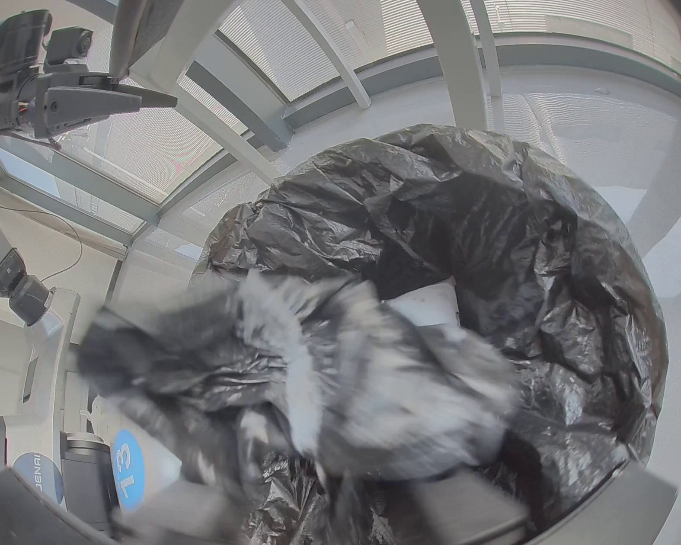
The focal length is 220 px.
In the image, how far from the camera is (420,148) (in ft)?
0.32

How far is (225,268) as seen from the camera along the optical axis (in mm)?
135

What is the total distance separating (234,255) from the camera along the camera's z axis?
0.440 feet

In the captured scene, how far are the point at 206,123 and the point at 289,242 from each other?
293 millimetres

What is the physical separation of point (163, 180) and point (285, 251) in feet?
5.15

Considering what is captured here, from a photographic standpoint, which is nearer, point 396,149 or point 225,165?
point 396,149

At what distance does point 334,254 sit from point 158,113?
46.37 inches

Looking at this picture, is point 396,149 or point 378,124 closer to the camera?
point 396,149

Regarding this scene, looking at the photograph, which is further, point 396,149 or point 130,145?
point 130,145

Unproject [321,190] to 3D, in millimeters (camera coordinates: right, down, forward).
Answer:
(-10, -45, 121)

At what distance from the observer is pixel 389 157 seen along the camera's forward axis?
10.5cm

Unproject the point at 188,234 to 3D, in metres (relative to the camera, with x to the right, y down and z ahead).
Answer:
(-0.704, -0.190, 0.900)

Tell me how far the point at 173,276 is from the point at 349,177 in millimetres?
1040

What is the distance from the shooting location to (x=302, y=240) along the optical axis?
0.421 feet

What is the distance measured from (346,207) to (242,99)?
2.180 ft

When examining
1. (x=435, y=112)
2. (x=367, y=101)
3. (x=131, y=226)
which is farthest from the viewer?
(x=131, y=226)

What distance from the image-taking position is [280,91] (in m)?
0.63

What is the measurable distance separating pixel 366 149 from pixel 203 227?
923 mm

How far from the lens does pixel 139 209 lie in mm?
1278

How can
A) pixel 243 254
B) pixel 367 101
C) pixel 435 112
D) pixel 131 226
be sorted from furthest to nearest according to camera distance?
pixel 131 226, pixel 367 101, pixel 435 112, pixel 243 254

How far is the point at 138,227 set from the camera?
1763 millimetres

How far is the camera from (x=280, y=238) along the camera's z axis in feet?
0.43

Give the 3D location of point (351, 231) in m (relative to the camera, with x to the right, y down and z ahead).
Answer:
(0.006, -0.024, 0.131)
